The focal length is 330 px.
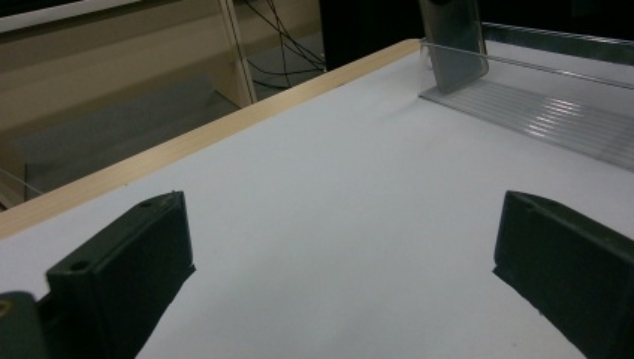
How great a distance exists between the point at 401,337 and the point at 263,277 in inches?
4.23

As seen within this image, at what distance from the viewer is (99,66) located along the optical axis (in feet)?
4.353

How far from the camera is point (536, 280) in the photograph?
3.20 inches

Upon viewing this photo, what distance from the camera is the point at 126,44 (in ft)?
4.400

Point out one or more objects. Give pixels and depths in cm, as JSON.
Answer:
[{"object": "tray", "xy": [552, 118], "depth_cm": 35.4}, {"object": "case", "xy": [452, 45], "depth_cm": 41.3}]

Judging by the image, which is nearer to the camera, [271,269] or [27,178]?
[271,269]

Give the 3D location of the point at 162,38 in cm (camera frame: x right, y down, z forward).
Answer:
(-67.4, -61.8, 140.5)

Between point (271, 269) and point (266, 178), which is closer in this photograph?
point (271, 269)

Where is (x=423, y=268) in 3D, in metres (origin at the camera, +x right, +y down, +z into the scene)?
(0.079, 0.066, 0.240)

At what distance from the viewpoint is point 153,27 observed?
136.6 centimetres

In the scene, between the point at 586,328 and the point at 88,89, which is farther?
the point at 88,89

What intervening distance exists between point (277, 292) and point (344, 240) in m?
0.069

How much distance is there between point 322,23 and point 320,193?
55.04 inches

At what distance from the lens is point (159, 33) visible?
1.390 meters

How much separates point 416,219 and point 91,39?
1.507m

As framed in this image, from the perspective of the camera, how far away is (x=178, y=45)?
1.457m

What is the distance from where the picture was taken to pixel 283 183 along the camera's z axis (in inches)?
13.17

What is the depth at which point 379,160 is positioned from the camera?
34.4 cm
